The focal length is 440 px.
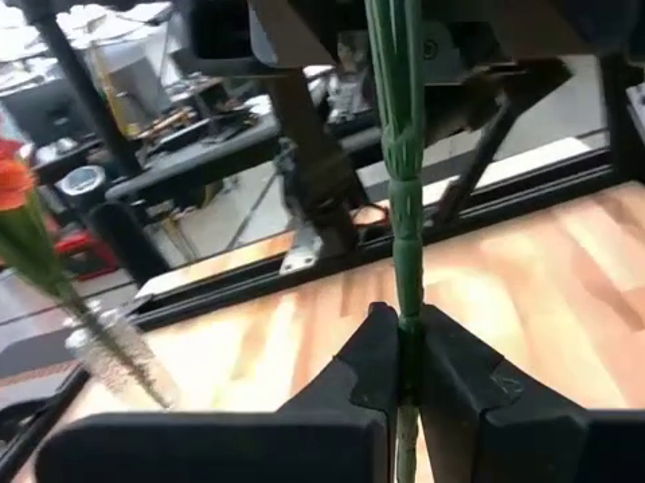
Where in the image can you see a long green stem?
[403,201]

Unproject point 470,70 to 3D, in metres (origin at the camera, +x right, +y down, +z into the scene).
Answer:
(0.050, -0.057, 0.141)

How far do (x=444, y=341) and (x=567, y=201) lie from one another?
492mm

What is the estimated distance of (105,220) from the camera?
1457 millimetres

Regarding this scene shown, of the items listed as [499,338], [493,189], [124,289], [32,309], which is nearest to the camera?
[499,338]

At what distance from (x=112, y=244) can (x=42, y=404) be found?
1034 millimetres

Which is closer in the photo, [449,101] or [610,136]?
[449,101]

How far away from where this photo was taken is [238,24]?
17.4 cm

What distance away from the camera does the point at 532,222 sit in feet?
1.58

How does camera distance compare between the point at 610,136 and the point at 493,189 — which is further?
the point at 493,189

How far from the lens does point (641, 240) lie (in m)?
0.38

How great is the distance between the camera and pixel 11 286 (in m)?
4.72

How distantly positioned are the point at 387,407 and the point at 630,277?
0.39m

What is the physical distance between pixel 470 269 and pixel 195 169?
2.076ft

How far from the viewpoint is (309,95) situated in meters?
0.48

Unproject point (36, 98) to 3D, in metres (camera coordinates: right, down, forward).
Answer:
(-2.185, -1.102, 3.580)

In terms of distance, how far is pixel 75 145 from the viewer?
12.230 ft

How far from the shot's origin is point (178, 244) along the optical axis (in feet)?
3.75

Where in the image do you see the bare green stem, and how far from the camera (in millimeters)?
(406, 314), 91 millimeters
